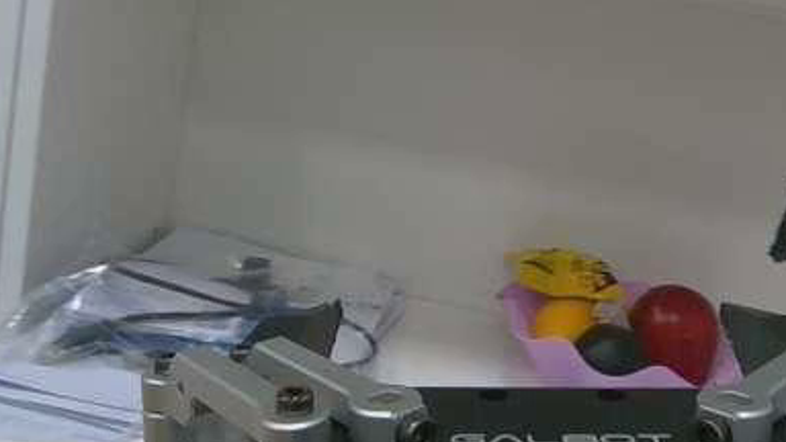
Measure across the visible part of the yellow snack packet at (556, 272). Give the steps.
True size ≈ 8.5 cm
Opposite edges: (516, 270), (614, 276)
Apparent size = sqrt((614 - 516)^2 + (276 - 270)^2) = 98 px
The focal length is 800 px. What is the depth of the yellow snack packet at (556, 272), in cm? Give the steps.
Distance = focal length * true size / apparent size = 800 * 8.5 / 98 = 69.4 cm
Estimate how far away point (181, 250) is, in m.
0.721
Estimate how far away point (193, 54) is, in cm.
75.8
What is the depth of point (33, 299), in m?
0.536
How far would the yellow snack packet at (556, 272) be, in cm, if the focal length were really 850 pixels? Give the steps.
Distance = focal length * true size / apparent size = 850 * 8.5 / 98 = 73.7 cm
